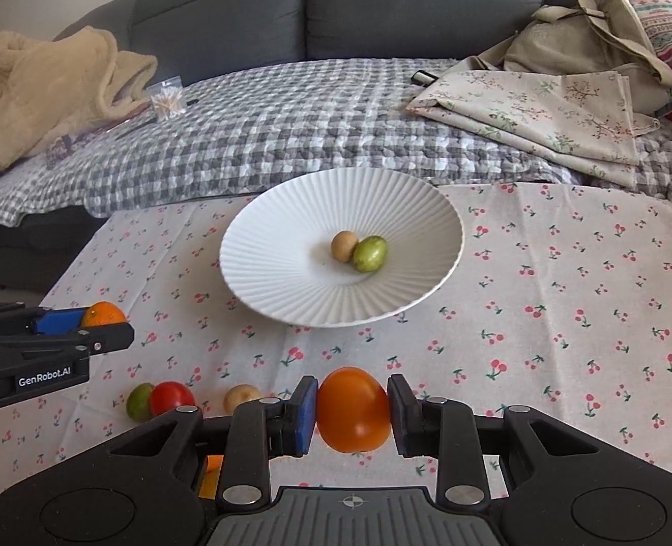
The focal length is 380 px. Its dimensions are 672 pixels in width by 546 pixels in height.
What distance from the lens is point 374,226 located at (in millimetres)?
378

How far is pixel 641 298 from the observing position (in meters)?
0.26

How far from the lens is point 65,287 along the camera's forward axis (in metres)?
0.43

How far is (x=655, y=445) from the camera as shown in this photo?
171mm

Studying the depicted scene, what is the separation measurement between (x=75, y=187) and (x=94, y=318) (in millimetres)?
539

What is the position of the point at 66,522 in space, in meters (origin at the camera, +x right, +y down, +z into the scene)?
(-0.045, 0.039, 0.040)

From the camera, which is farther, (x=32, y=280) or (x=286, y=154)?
(x=32, y=280)

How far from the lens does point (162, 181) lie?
522mm

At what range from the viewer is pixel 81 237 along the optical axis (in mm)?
630

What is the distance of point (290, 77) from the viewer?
742 millimetres

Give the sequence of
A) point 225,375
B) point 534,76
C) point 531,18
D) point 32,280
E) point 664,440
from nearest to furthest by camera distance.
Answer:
1. point 664,440
2. point 225,375
3. point 534,76
4. point 531,18
5. point 32,280

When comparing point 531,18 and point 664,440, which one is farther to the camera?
point 531,18

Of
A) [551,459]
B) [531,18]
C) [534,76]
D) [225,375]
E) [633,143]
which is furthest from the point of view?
[531,18]

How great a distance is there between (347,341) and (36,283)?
1146 mm

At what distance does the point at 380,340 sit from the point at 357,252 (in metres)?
0.08

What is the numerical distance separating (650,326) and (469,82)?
0.45m

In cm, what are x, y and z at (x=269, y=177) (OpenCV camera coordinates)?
(-8.5, -12.2, 47.2)

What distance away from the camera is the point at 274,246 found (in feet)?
1.20

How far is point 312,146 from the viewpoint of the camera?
46.6cm

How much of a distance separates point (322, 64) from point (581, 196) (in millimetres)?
666

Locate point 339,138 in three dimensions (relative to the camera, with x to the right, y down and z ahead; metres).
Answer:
(0.003, -0.172, 0.465)

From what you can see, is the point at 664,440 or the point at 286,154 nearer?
the point at 664,440

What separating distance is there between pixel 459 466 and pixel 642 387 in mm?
253
